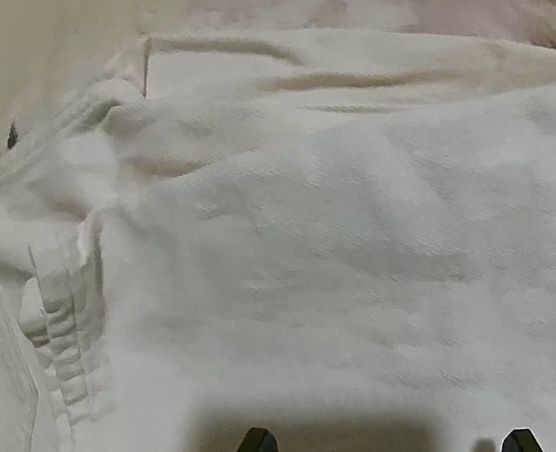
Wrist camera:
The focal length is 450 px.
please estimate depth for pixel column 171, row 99 The camera is 22.9 cm from pixel column 171, row 99.
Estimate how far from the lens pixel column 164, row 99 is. About 23.1 cm.
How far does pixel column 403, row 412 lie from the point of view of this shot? Looks like 16.2 cm.
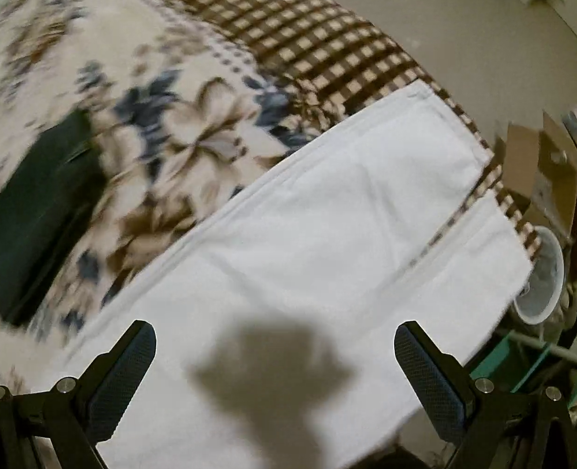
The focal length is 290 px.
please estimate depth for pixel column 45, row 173 The camera is 31.5 cm from pixel column 45, row 173.
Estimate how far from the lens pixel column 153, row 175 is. About 36.8 cm.
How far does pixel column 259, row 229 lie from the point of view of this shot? Looks like 37.1 cm.
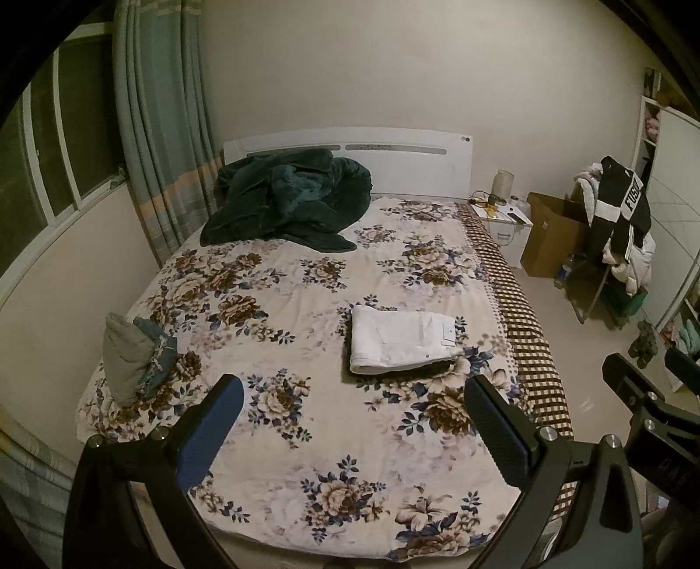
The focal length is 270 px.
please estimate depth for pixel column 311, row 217 The camera is 121.3 cm from pixel column 311, row 217.
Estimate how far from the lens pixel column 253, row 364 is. About 76.2 cm.
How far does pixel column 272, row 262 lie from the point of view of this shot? Looks like 113.7 cm.
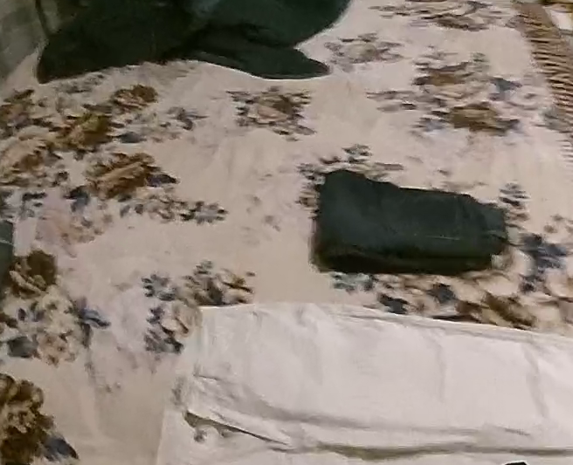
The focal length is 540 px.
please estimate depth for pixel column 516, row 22 The camera is 161.0 cm from pixel column 516, row 22.
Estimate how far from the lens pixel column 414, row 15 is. About 163.7 cm.
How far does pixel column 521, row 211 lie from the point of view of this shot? Looks like 97.7 cm.
